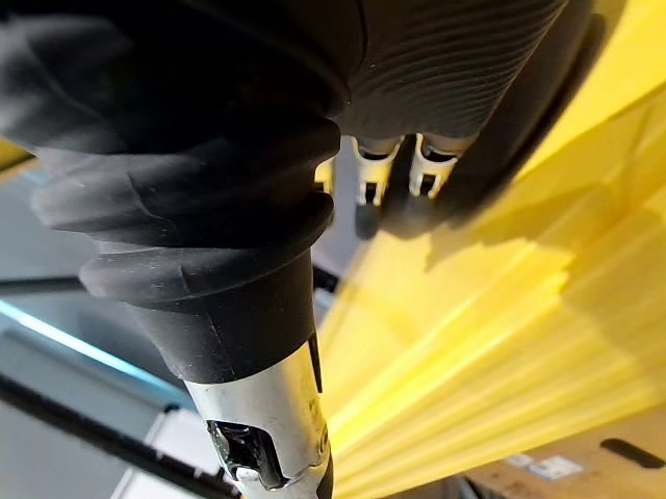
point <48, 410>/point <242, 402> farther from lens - point <48, 410>
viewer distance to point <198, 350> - 76 mm
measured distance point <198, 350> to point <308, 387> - 36 mm
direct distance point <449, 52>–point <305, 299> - 65 mm
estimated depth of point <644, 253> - 98 mm
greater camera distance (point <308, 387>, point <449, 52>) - point <308, 387>
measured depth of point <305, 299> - 82 mm
